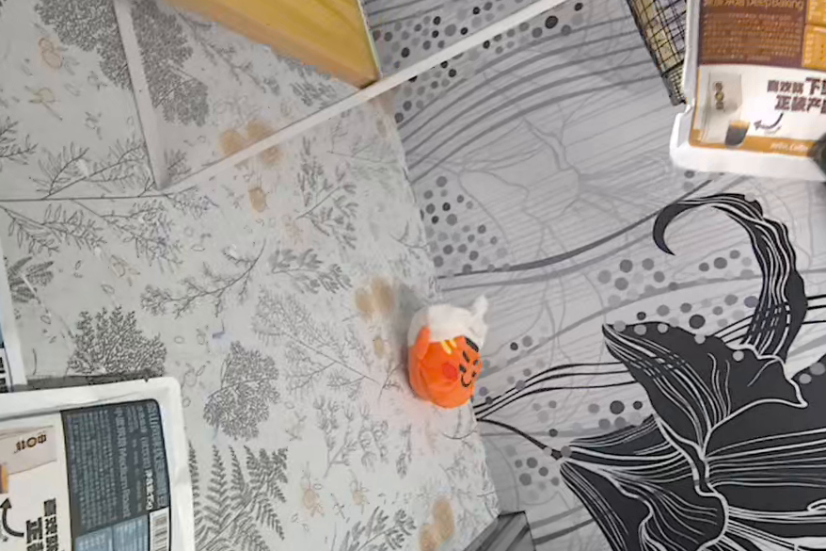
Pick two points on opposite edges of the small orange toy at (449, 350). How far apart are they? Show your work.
True size ≈ 6.6 cm
Edge pixels: (411, 346), (478, 354)
Size in the image = sqrt((478 - 411)^2 + (354 - 346)^2) = 67 px
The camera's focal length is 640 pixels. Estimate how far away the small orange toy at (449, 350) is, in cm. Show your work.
Distance = focal length * true size / size in the image = 640 * 6.6 / 67 = 63.0 cm
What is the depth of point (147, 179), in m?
0.397
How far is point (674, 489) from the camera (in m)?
0.706
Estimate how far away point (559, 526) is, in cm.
75.6
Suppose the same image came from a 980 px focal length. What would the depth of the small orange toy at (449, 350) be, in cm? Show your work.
Distance = focal length * true size / size in the image = 980 * 6.6 / 67 = 96.5 cm
